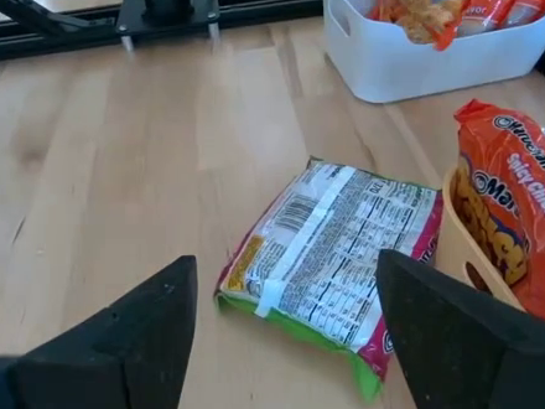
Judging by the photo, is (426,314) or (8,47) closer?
(426,314)

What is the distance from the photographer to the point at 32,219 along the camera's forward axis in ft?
1.02

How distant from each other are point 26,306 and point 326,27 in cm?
36.9

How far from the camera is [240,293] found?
23.9 centimetres

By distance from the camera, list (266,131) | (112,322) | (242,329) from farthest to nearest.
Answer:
(266,131) > (242,329) > (112,322)

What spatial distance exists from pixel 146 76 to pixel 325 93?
0.20m

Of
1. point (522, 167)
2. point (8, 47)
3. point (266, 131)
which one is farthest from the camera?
point (8, 47)

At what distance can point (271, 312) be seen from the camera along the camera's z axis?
23.0 cm

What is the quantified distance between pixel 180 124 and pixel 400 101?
211mm

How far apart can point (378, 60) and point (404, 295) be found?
0.30m

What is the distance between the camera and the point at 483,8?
0.35m

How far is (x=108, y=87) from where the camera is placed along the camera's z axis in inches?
17.08

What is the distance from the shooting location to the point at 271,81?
0.42 metres

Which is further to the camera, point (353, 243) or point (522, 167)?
point (353, 243)

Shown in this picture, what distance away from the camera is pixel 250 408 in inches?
8.48

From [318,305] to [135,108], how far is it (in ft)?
0.96

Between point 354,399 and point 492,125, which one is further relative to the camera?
point 354,399

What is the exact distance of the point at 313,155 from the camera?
1.136ft

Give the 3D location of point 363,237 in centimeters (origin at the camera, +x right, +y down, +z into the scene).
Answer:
(5.4, 2.0, 24.5)

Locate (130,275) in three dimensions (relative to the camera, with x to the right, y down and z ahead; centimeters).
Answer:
(-9.9, 5.0, 27.3)

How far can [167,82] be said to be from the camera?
43.3 cm

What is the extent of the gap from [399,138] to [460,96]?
8.8cm

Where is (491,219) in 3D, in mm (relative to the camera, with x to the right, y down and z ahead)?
(97, 7, 186)
